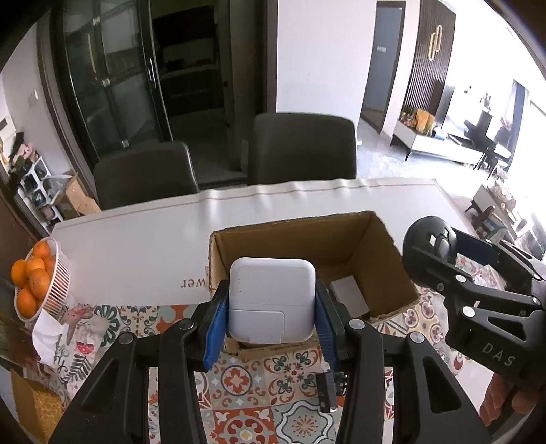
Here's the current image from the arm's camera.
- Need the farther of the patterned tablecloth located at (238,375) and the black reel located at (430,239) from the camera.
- The patterned tablecloth
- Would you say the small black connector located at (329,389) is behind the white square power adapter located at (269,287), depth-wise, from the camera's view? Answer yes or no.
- Yes
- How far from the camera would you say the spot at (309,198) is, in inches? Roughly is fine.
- 20 in
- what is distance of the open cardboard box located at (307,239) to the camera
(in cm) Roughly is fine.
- 30 cm
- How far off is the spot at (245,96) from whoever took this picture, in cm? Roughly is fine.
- 123 cm
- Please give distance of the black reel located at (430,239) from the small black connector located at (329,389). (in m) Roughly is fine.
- 0.26 m
